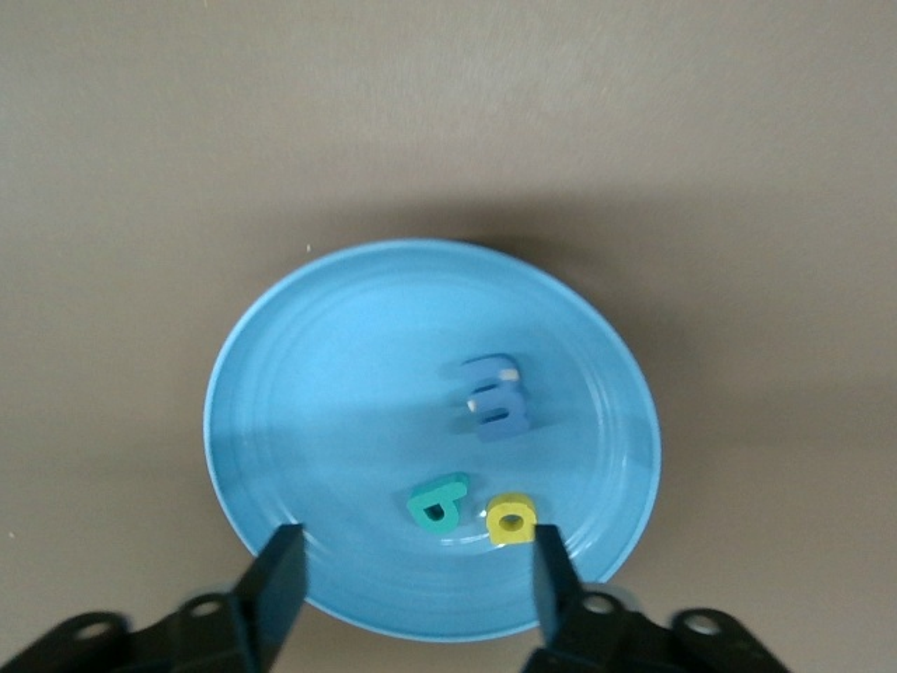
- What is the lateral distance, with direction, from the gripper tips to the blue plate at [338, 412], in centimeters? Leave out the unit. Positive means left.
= +4.2
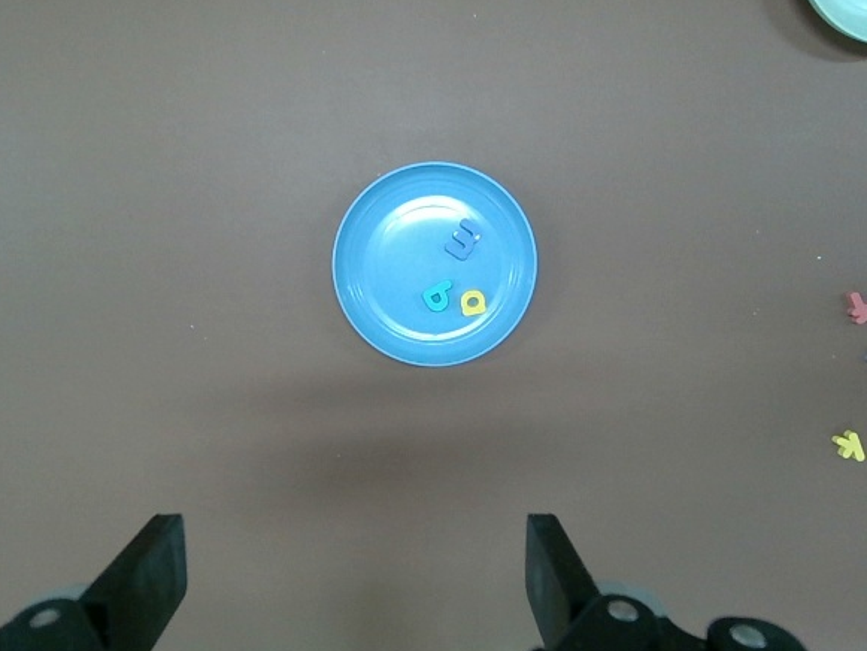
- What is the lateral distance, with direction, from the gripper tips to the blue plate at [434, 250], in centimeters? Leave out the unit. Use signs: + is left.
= -5.0
